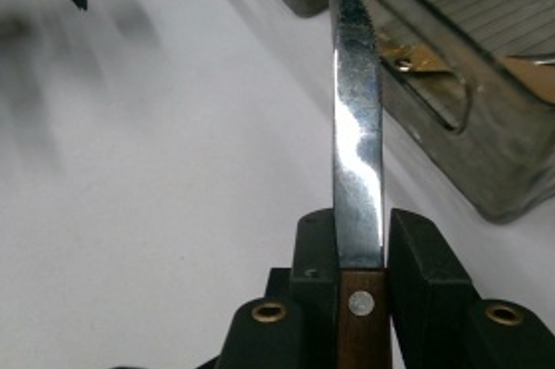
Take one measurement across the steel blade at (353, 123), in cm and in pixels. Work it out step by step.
Real size ≈ 1.1 cm
Edge pixels: (335, 124), (378, 123)
Size in the image = √((378 − 335)² + (124 − 123)²) = 43 px
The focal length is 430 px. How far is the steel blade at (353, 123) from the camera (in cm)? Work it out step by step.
Depth = focal length × real size / size in the image = 430 × 1.1 / 43 = 11.0 cm
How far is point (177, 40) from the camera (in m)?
0.287
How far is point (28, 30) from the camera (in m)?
0.311
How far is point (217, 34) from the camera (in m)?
0.285
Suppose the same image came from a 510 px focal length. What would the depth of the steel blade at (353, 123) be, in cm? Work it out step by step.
Depth = focal length × real size / size in the image = 510 × 1.1 / 43 = 13.0 cm
